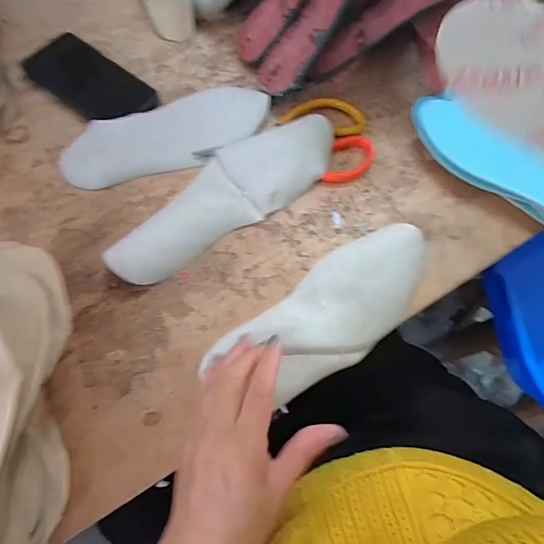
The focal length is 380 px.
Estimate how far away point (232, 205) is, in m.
0.38
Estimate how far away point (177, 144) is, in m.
0.40
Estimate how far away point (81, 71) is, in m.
0.44
